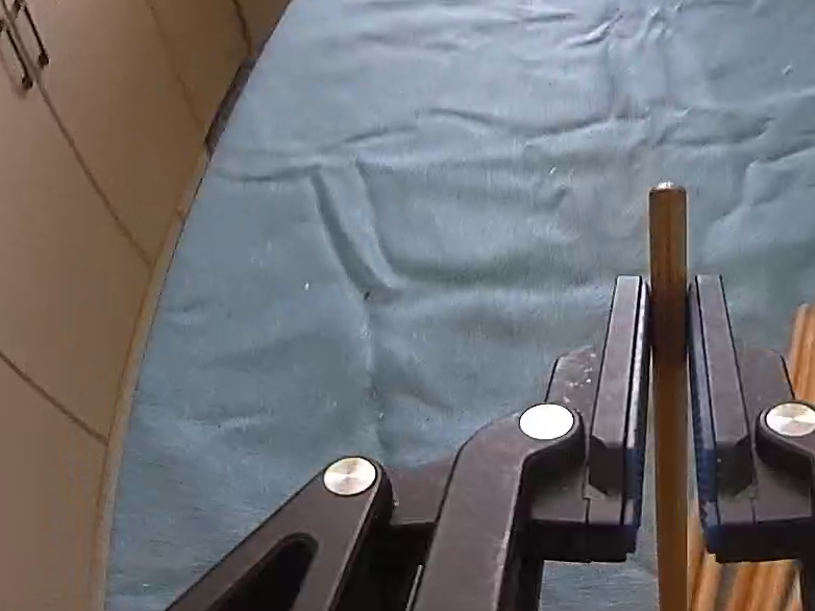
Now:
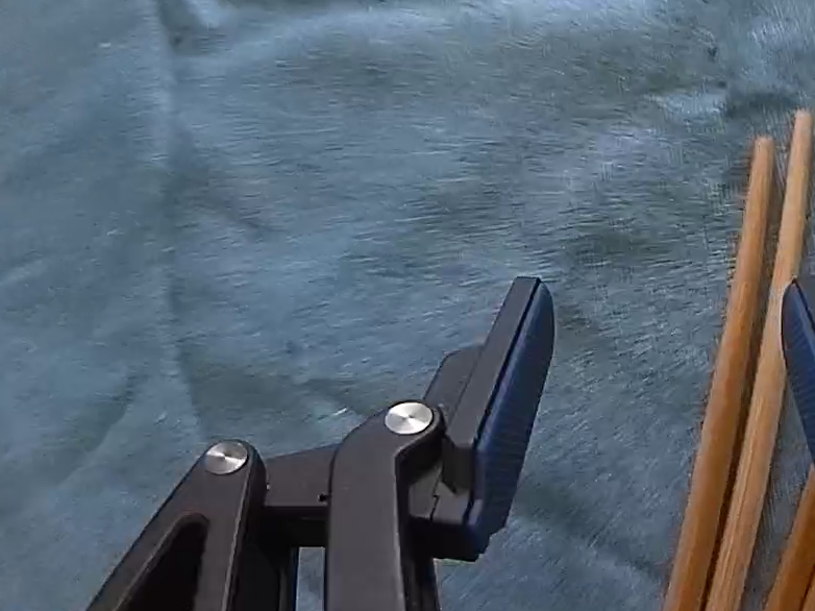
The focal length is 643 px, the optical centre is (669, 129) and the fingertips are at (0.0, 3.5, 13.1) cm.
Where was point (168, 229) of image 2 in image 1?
[377, 406]
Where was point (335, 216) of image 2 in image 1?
[494, 403]
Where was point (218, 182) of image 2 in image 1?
[413, 381]
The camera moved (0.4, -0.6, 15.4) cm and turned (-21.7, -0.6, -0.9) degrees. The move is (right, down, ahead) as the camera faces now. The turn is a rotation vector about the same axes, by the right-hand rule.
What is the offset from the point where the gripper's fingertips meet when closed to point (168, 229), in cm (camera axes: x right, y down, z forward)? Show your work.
In image 1: (377, 406)
Lens distortion: too large to triangulate
Depth ≈ 13.6 cm
Right of the camera ≈ -13.9 cm
Down from the camera ≈ 2.8 cm
Offset = (right, down, depth) − fingertips = (-13.9, 2.8, 13.6) − (0.0, 3.5, 13.1) = (-13.9, -0.7, 0.5) cm
Would closing now pinch that exact spot? no
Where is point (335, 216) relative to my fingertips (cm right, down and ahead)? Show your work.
In image 1: (494, 403)
Lens distortion: noticeable, but triangulation still works here
Corrected for the turn = (494, 403) rotated by (21.7, 0.6, 0.9) degrees = (513, 142)
Shift in x = 513 − 335 = 178 px
Pixels from centre = 513 − 669 = -156 px
Depth = (focal length × move right − pixels from centre × move ahead) / shift = (643 × 0.4 − (-156) × 15.4) / 178 = (257.2 − (-2402.4)) / 178 = 2659.6 / 178 = 14.9 cm
Right of the camera ≈ -8.7 cm
Down from the camera ≈ 2.2 cm
Offset = (right, down, depth) − fingertips = (-8.7, 2.2, 14.9) − (0.0, 3.5, 13.1) = (-8.7, -1.3, 1.8) cm
Would closing now pinch that exact spot? no
